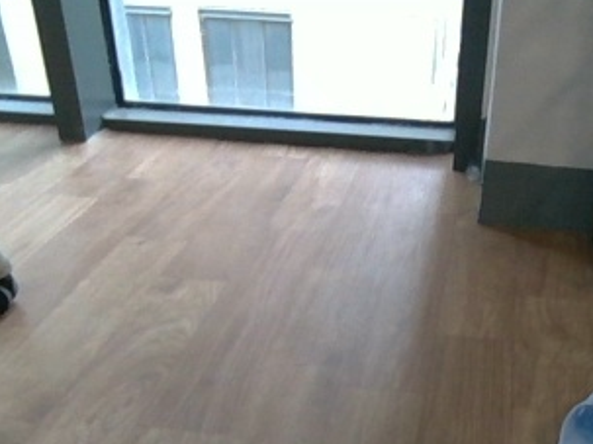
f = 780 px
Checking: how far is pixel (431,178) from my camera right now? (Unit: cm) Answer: 152
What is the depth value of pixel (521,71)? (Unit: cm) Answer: 129
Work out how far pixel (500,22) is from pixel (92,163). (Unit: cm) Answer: 85
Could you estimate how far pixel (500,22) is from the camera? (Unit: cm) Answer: 127
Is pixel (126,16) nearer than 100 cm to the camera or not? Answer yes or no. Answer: No
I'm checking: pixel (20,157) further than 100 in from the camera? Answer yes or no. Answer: No
